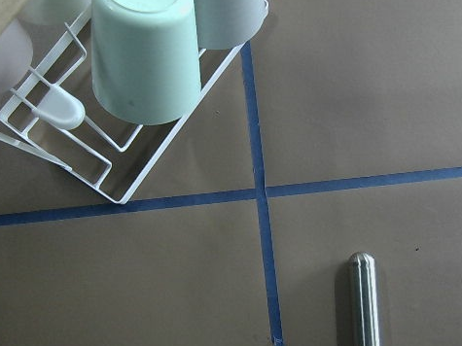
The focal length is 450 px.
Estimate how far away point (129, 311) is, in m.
0.392
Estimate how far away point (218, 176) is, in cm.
40.7
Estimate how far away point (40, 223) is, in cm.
39.4
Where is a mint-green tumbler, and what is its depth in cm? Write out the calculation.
Location: (144, 38)
Edges: (93, 48), (198, 46)
Span in the image = √((198 - 93)² + (48 - 46)²) = 105 px
Real span ≈ 6.4 cm
Distance = focal length × real span / span in the image = 450 × 6.4 / 105 = 27.4 cm
